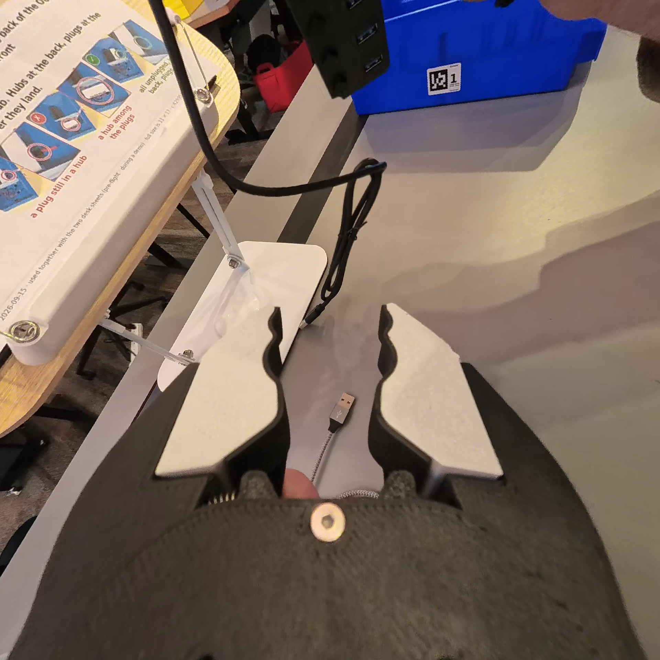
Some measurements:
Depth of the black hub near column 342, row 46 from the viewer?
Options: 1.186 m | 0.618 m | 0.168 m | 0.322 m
0.168 m
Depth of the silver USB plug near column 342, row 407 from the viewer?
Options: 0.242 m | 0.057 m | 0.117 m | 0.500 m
0.242 m
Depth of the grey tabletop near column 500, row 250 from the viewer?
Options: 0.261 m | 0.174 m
0.261 m
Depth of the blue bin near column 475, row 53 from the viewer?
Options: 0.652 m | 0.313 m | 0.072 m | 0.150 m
0.313 m
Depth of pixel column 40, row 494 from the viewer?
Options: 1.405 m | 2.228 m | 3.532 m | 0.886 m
1.405 m
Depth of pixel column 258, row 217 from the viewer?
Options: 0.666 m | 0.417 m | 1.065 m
0.417 m
